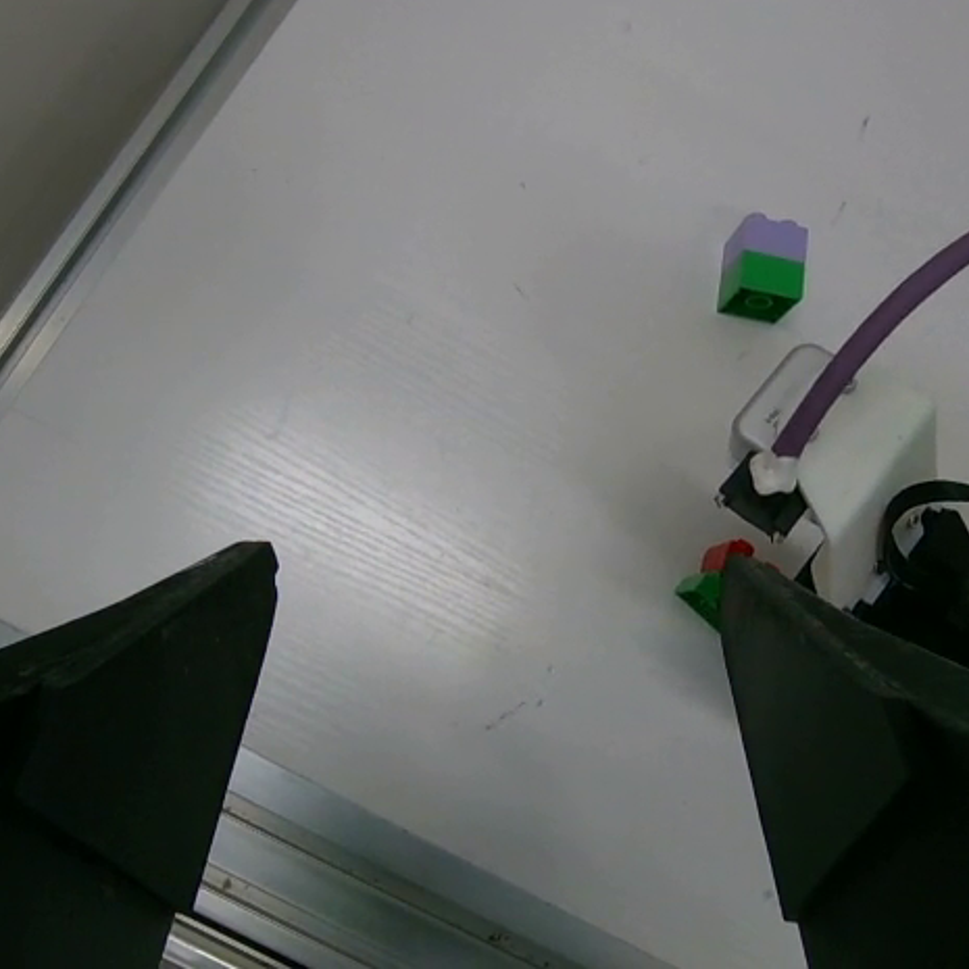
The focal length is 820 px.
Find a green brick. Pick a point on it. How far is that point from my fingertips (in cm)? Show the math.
Where the fingertips would meet: at (491, 568), depth ~ 14.9 cm
Green brick: at (759, 286), depth ~ 38.5 cm
Ahead = object depth - fingertip depth = 38.5 - 14.9 = 23.6 cm
Right of the fingertips ~ 11.7 cm
Down from the fingertips ~ -10.6 cm
Total distance = sqrt(ahead**2 + right**2 + down**2) = sqrt(23.6**2 + 11.7**2 + (-10.6)**2) = 28.4 cm
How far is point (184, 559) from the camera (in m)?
0.360
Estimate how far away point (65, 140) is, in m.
0.404
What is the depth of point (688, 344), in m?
0.408
